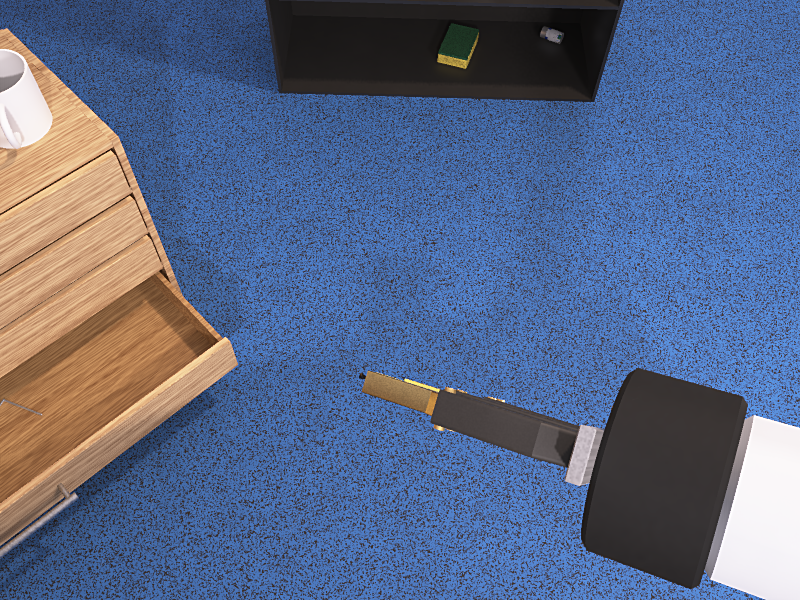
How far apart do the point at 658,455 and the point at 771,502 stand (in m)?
0.04

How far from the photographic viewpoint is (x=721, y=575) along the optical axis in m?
0.28

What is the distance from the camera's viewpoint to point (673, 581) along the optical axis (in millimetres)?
294

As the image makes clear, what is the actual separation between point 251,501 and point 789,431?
109.9 cm

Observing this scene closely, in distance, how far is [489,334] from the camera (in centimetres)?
145.3

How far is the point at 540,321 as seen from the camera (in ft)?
4.82

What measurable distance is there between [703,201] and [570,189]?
27.2 cm

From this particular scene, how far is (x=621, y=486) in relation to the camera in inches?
11.12

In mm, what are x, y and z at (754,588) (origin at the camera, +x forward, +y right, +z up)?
(280, 125, -102)

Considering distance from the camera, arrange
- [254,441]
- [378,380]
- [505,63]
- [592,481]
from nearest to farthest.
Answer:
[592,481] → [378,380] → [254,441] → [505,63]

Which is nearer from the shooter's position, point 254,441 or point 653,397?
point 653,397

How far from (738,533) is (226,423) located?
1.16 m

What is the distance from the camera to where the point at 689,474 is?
275 mm

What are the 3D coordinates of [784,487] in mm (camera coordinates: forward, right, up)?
(270, 131, -64)

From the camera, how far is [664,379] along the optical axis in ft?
1.00

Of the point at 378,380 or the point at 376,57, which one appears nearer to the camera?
the point at 378,380

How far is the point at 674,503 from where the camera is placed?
27.5cm

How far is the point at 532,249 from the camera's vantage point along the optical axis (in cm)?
155.6

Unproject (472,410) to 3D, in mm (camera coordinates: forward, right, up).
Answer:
(300, 27, -42)

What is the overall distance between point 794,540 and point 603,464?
66 millimetres

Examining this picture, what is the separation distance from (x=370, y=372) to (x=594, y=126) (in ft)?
4.99

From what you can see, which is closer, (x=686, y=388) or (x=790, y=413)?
(x=686, y=388)

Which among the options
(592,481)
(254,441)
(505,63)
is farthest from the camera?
(505,63)
